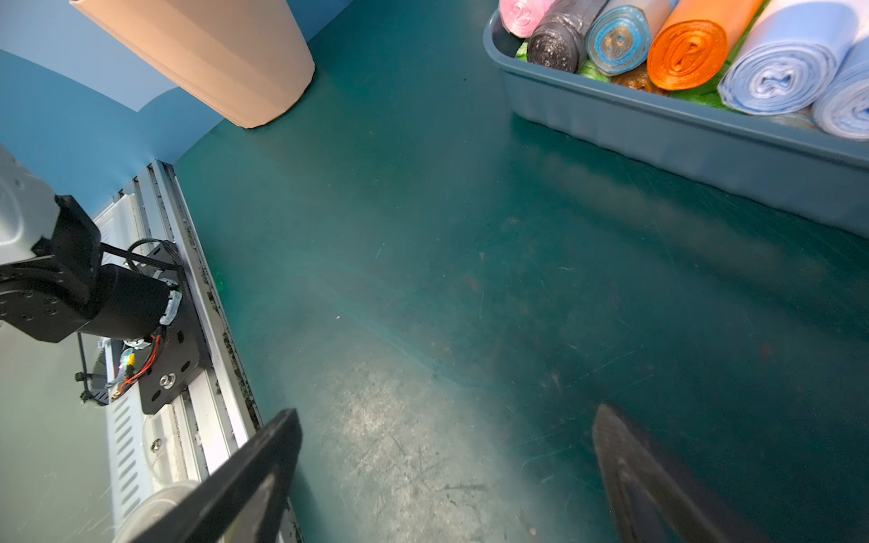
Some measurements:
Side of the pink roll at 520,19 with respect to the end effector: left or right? right
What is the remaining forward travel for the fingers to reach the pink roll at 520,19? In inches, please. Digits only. 9.9
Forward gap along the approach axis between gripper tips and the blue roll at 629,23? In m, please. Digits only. 0.191
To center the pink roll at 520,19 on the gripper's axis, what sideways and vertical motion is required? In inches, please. right 2.6, then up 5.6
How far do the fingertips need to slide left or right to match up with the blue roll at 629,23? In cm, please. right 12.8
